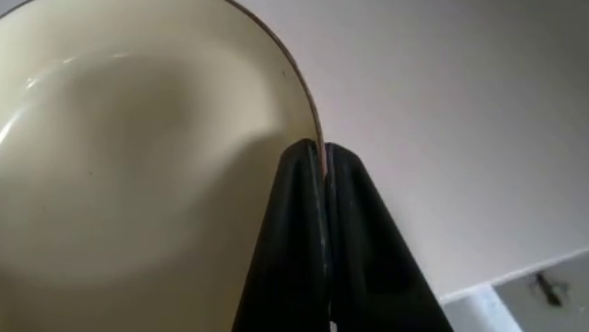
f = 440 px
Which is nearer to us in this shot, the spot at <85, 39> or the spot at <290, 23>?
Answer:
the spot at <85, 39>
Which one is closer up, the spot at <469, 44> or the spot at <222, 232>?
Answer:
the spot at <222, 232>
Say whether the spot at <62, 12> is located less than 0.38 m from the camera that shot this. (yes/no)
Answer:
yes
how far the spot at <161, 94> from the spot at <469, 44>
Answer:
0.122 m
